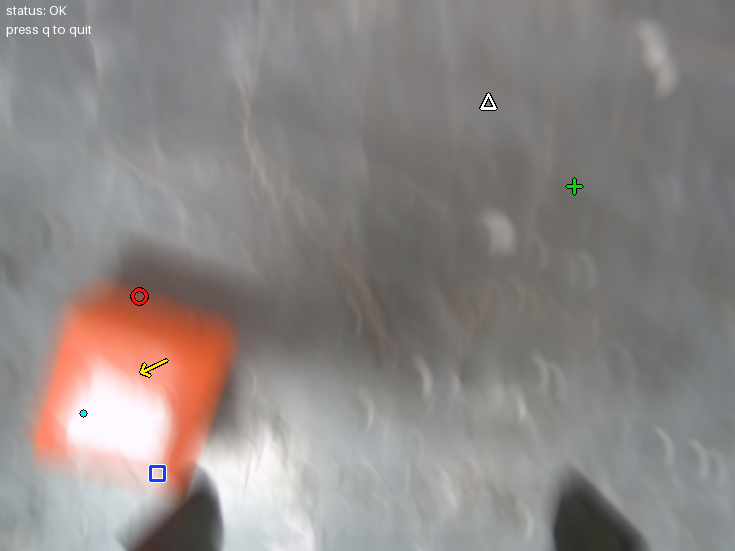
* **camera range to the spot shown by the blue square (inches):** 4
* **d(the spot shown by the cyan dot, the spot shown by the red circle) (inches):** 1
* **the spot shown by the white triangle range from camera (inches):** 4
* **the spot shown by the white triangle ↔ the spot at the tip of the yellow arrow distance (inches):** 3
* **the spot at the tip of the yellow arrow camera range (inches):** 4
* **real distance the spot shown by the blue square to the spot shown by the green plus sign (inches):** 4
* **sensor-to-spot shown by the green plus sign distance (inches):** 4
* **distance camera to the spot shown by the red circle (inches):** 4
